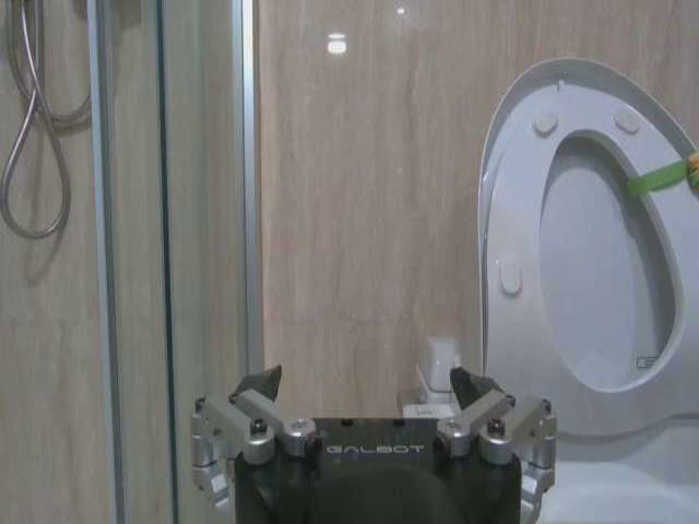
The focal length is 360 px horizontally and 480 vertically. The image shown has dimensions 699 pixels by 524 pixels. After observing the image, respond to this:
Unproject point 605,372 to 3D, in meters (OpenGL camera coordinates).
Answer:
(0.406, -0.127, -0.557)

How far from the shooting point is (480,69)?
0.822 m

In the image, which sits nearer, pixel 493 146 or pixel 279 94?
pixel 493 146

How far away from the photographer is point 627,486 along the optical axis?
0.472m

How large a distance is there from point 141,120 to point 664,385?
1.011 m

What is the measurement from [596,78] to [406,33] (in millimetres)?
393

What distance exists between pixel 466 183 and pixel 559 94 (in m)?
0.261

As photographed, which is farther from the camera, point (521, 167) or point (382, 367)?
point (382, 367)

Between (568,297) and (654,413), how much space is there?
0.524ft

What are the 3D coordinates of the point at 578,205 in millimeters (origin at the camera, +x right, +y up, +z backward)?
(383, 76, -590)

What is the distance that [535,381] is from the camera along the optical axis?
49.3 centimetres

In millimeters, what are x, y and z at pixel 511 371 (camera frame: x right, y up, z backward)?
(227, -111, -496)

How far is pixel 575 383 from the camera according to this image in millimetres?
488

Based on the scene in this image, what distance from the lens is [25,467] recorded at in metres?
0.818

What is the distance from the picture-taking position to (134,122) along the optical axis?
791 mm

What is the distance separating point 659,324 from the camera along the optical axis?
557 mm

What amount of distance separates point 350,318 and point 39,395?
0.724m

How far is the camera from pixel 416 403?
66.5cm

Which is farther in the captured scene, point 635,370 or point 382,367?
point 382,367

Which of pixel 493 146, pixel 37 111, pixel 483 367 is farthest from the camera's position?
pixel 37 111

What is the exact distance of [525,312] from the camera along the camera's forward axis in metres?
0.503

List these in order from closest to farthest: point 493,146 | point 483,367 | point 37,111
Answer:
point 483,367 → point 493,146 → point 37,111

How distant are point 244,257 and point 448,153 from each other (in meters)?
0.497
